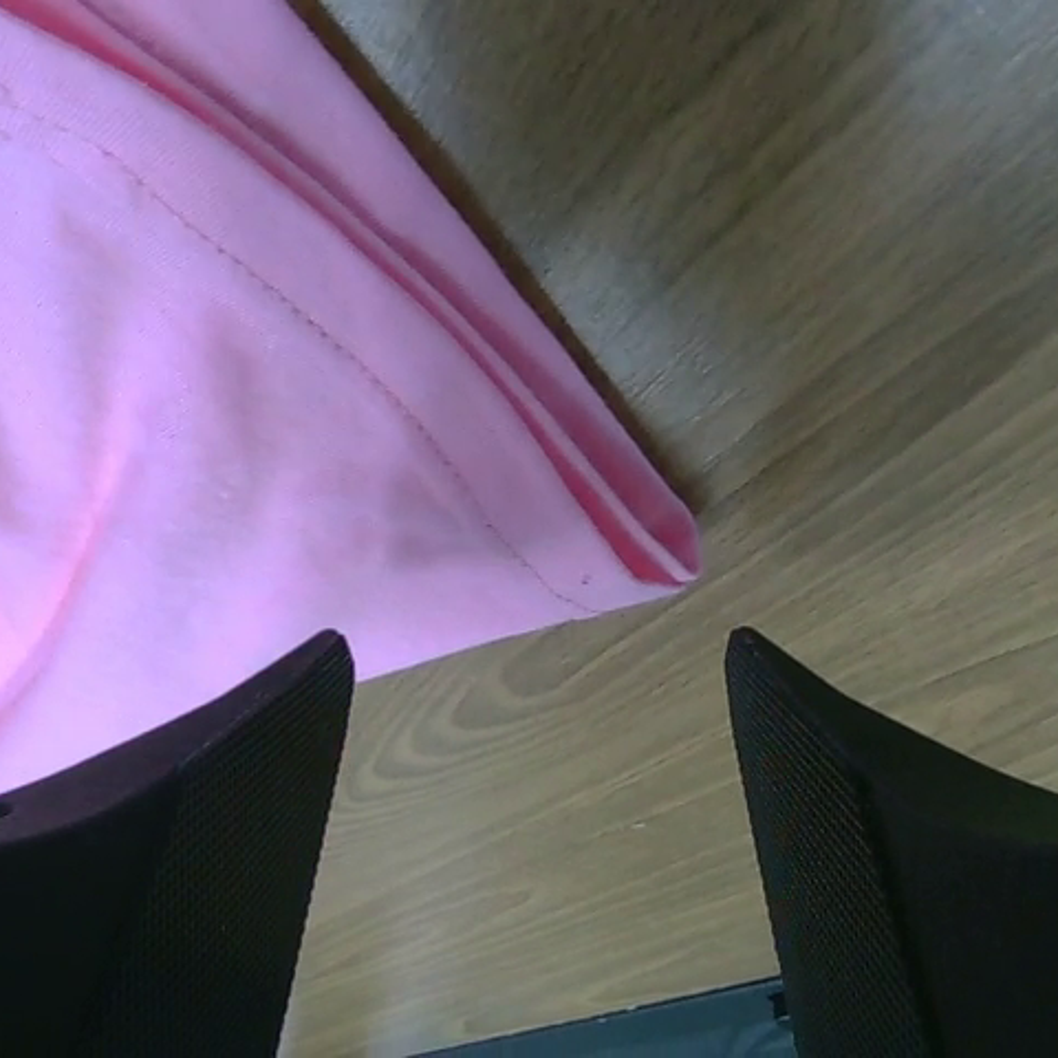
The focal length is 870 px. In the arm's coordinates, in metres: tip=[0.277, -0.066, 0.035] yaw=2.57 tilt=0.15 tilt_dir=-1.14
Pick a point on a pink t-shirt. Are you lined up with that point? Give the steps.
Pink t-shirt: pixel (212, 397)
Going straight down, the gripper lands at: (546, 576)
Offset right in the picture ≈ -0.054 m
Offset up in the picture ≈ 0.036 m
Picture right, in the arm's axes = (cos(yaw), sin(yaw)) = (cos(2.57), sin(2.57)) = (-0.841, 0.541)
Picture up, in the arm's axes = (-sin(yaw), cos(yaw)) = (-0.541, -0.841)
Move = offset right · picture right + offset up · picture up = -0.054 · (-0.841, 0.541) + 0.036 · (-0.541, -0.841) = (0.026, -0.059) m
New position = tip + move = (0.277, -0.066) + (0.026, -0.059) = (0.303, -0.125) m
Distance to move = √(0.026² + (-0.059)²) = 0.064 m
Lined up (within 0.02 m)? 0.064 ≥ 0.02, so no
